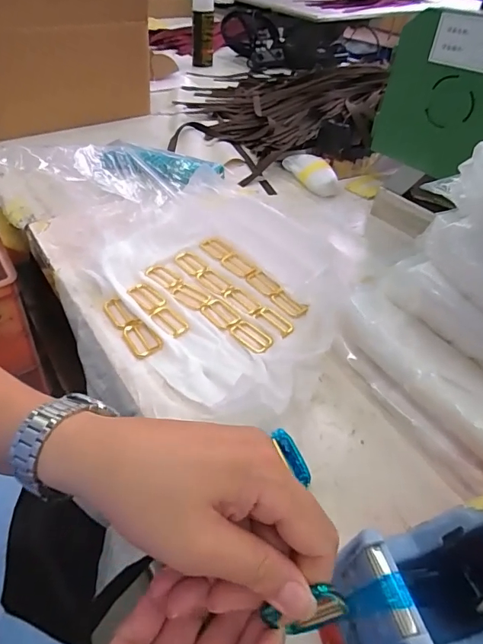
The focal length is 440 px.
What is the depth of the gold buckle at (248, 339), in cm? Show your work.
Opposite edges: (232, 323), (267, 350)
Physical size ≈ 4.7 cm
Size in pixels = √((267 − 232)² + (350 − 323)²) = 44 px
Depth = focal length × physical size / size in pixels = 440 × 4.7 / 44 = 47.0 cm
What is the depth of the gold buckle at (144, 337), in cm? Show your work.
Opposite edges: (128, 322), (152, 354)
Physical size ≈ 4.3 cm
Size in pixels = √((152 − 128)² + (354 − 322)²) = 40 px
Depth = focal length × physical size / size in pixels = 440 × 4.3 / 40 = 47.3 cm
